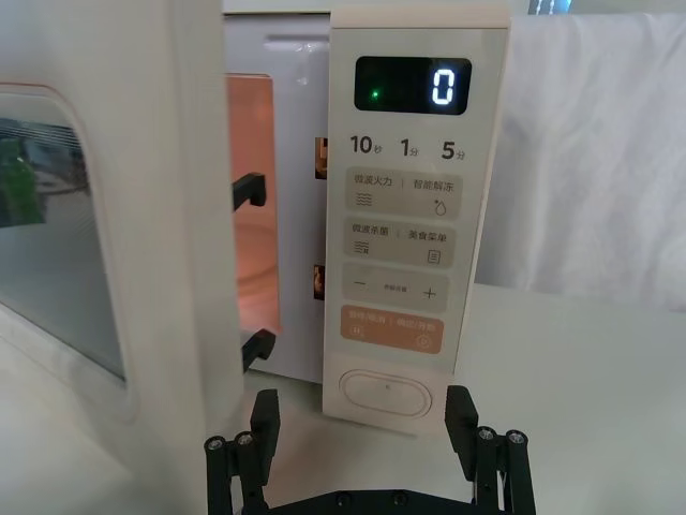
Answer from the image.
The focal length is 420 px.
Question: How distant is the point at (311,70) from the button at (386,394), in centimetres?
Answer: 19 centimetres

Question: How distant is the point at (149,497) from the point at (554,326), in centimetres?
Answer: 39 centimetres

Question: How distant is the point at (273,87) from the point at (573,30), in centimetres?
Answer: 43 centimetres

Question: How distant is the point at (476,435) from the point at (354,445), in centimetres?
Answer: 15 centimetres

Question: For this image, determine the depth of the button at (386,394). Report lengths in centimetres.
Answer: 26 centimetres

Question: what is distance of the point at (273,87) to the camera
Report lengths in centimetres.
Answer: 21 centimetres

